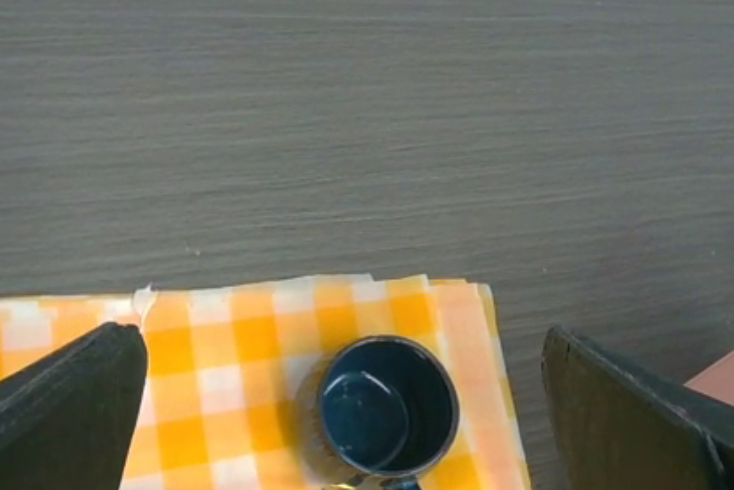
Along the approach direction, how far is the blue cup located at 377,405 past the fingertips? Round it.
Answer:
I'd say 0.11m.
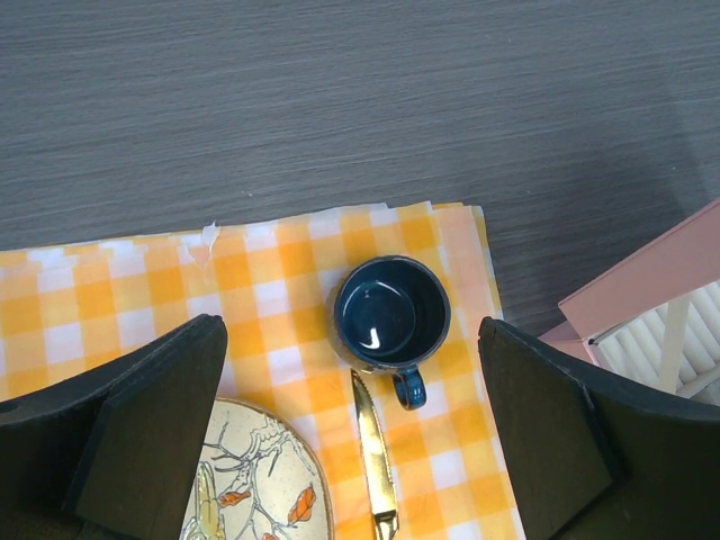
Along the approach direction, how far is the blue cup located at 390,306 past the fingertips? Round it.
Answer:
I'd say 0.12m.
